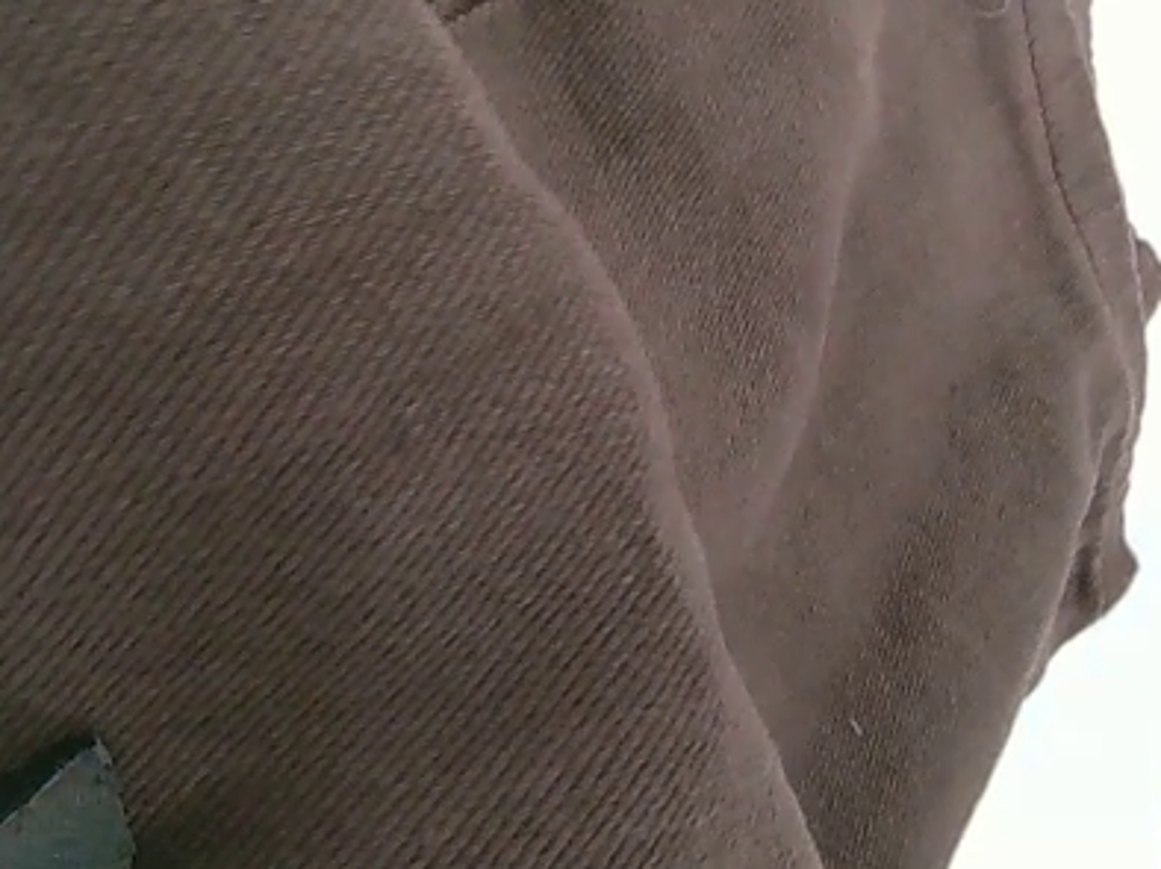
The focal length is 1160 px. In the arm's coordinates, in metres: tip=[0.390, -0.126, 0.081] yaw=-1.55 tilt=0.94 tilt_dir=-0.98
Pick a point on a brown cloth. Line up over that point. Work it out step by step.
Brown cloth: pixel (517, 393)
Where the gripper would land: (599, 785)
Error right in the image ≈ 0.000 m
Error up in the image ≈ 0.034 m
Image right, in the arm's axes = (cos(yaw), sin(yaw)) = (cos(-1.55), sin(-1.55)) = (0.021, -1.000)
Image up, in the arm's axes = (-sin(yaw), cos(yaw)) = (1.000, 0.021)
Move = error right · image right + error up · image up = 0.000 · (0.021, -1.000) + 0.034 · (1.000, 0.021) = (0.034, 0.001) m
Target = tip + move = (0.390, -0.126) + (0.034, 0.001) = (0.424, -0.125) m
Distance to move = √(0.034² + 0.001²) = 0.034 m
Lined up before moving (within 0.02 m)? 0.034 ≥ 0.02, so no
